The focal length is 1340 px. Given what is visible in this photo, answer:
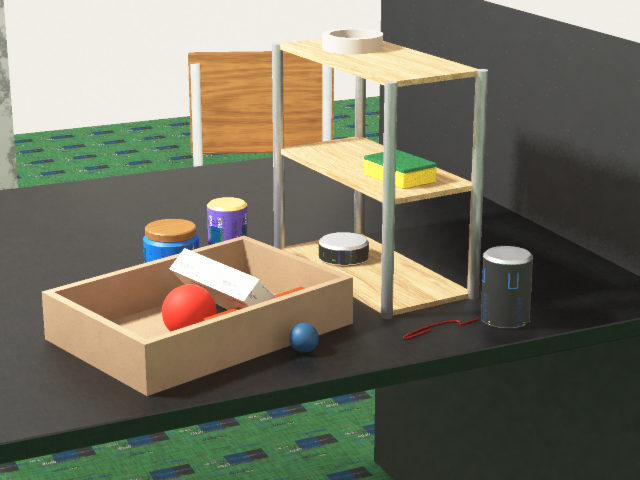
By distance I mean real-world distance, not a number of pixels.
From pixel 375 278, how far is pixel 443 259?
0.17m

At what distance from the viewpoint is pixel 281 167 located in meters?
2.29

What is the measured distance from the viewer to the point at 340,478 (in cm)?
323.4

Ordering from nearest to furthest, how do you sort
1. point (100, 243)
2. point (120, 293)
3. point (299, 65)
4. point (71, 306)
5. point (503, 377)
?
point (71, 306) < point (120, 293) < point (100, 243) < point (503, 377) < point (299, 65)

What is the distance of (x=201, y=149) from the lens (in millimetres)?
3927

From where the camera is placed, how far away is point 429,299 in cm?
211.2

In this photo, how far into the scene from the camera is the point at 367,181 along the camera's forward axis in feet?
6.88

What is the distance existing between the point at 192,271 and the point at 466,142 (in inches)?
34.13

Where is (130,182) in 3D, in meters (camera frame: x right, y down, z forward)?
(-0.388, -0.118, 2.751)

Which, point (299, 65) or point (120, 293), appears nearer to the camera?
point (120, 293)

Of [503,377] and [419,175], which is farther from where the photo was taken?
[503,377]

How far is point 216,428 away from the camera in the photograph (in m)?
3.48

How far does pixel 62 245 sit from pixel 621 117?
0.99m

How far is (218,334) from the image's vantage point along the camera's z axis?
186.2cm

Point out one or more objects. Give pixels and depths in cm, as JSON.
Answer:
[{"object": "box", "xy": [220, 281], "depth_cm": 197.3}, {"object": "sponge", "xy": [405, 169], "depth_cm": 204.9}]

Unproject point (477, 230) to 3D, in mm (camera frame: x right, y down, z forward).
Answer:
(246, -15, 2098)

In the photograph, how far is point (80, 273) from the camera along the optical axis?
224.6 cm

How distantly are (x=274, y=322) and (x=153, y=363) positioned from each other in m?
0.21
